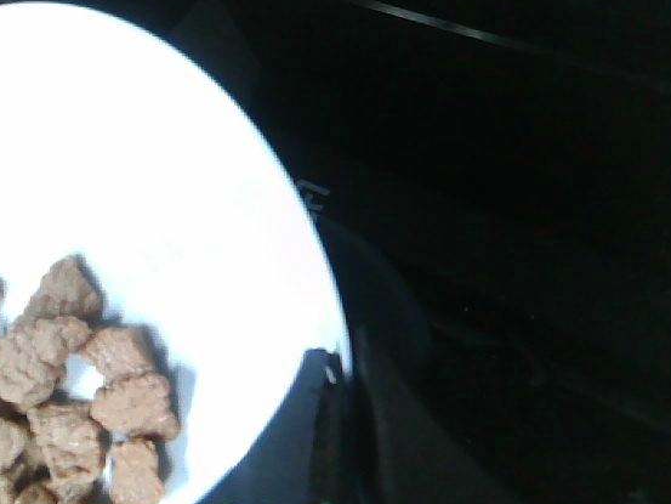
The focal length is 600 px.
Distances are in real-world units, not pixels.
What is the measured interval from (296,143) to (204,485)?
0.408 ft

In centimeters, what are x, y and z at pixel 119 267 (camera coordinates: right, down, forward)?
(-5.2, 0.4, 14.5)

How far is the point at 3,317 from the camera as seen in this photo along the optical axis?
155mm

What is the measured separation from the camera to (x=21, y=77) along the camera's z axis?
13.3 centimetres

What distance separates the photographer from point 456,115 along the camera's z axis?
0.681 feet

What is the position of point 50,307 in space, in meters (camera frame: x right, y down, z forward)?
(-0.069, 0.013, 0.145)

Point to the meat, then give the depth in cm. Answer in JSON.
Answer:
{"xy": [69, 432], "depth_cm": 13.8}

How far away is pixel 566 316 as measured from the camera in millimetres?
190

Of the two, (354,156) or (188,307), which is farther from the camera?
(354,156)

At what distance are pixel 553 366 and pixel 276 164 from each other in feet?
0.39

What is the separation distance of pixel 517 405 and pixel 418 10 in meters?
0.14

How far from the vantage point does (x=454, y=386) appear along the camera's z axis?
0.19 metres

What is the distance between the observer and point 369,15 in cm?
22.2

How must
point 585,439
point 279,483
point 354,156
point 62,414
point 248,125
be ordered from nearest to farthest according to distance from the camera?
point 279,483, point 248,125, point 62,414, point 585,439, point 354,156

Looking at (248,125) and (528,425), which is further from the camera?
(528,425)

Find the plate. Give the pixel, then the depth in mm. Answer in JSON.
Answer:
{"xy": [170, 170], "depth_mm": 131}

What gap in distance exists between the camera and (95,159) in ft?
0.46

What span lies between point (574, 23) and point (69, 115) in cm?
16.6

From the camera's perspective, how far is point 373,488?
7.7 cm
